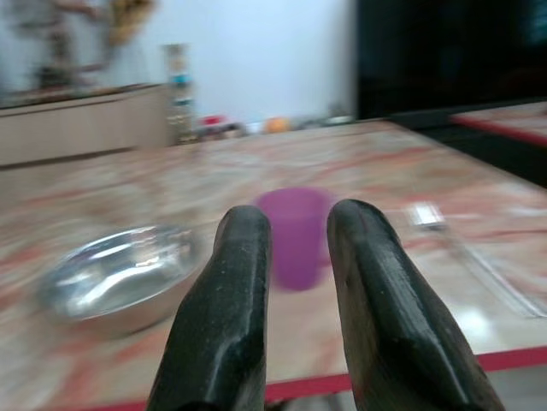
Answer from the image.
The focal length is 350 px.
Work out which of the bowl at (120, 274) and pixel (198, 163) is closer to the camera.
The bowl at (120, 274) is in front.
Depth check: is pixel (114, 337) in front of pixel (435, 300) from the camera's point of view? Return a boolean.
False
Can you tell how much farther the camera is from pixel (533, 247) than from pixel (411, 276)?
Roughly 27.5 cm farther from the camera.
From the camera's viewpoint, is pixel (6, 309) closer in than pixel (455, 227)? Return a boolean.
True
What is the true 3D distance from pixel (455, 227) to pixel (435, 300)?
The distance is about 37.2 cm.
